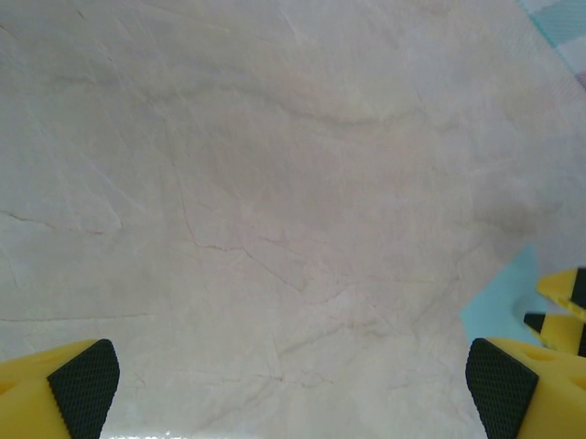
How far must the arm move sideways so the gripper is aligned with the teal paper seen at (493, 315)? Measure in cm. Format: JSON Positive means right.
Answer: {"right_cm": 24.8}
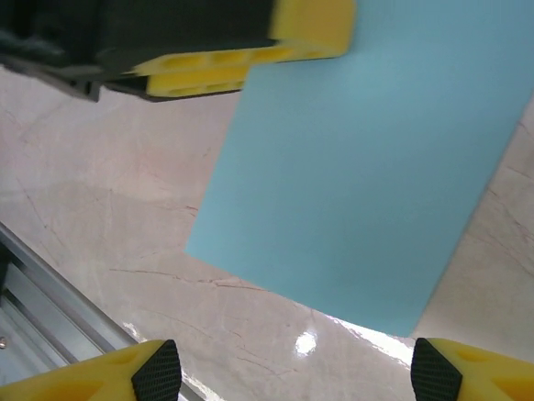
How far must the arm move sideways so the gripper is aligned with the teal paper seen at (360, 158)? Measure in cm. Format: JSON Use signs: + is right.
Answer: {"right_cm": 2.2}
